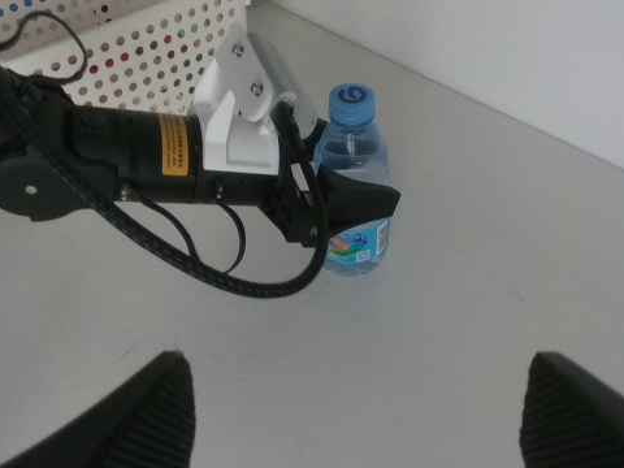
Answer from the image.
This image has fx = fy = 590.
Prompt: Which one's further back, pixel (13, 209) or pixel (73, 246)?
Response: pixel (73, 246)

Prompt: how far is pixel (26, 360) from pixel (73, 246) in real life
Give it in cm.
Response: 12.0 centimeters

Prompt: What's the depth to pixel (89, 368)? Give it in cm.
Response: 46.1 centimeters

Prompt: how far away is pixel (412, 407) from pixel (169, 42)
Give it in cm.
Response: 40.3 centimeters

